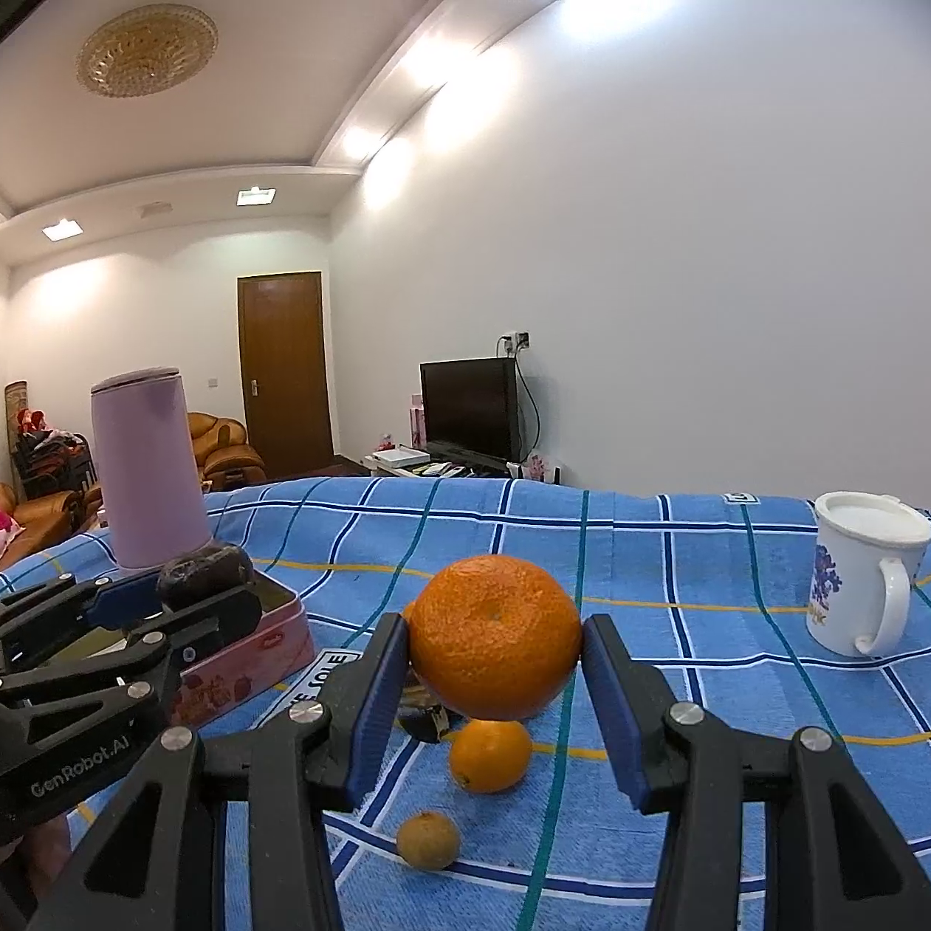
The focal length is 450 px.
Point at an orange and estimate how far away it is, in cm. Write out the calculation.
Pixel: (493, 624)
Edges: (434, 576), (554, 696)
Span in pixels = √((554 - 434)² + (696 - 576)²) = 170 px
Actual span ≈ 4.5 cm
Depth = focal length · actual span / span in pixels = 450 · 4.5 / 170 = 11.9 cm
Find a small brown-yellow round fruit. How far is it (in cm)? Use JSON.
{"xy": [427, 840], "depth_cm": 13.9}
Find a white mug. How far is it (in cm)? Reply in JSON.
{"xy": [870, 544], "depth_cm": 21.1}
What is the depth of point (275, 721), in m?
0.071
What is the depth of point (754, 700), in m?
0.211
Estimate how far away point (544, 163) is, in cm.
151.0
